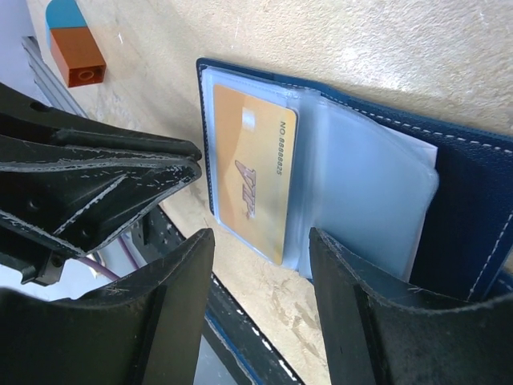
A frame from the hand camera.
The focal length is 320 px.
Q1. Tell me the distance between the camera and the card holder at (x=467, y=233).
A1. 4.0 inches

Q2. How far ahead of your fingertips is the gold credit card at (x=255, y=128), counting only the way the gripper faces?
A2. 1.2 inches

Q3. lateral offset of the card holder at (x=467, y=233) from the gripper fingers?
A3. right by 2.7 inches

